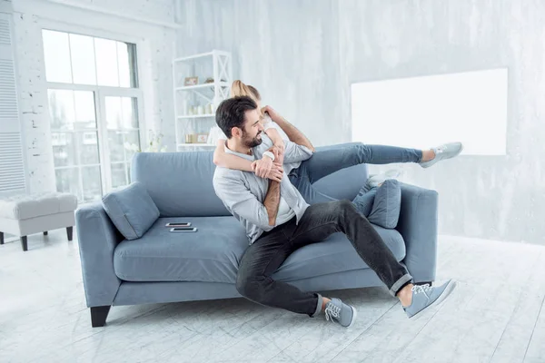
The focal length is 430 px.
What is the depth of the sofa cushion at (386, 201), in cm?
233.4
